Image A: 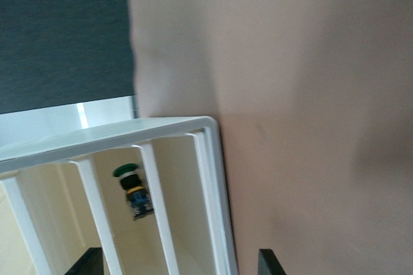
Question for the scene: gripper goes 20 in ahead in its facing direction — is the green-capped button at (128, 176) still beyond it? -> no
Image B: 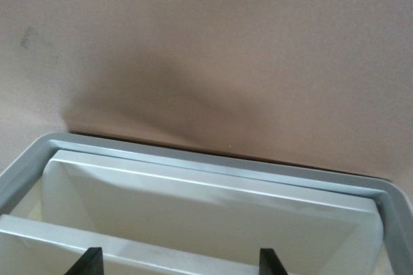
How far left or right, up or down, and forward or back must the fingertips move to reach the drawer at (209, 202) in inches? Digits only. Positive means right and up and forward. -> [0.8, 1.0, 2.1]
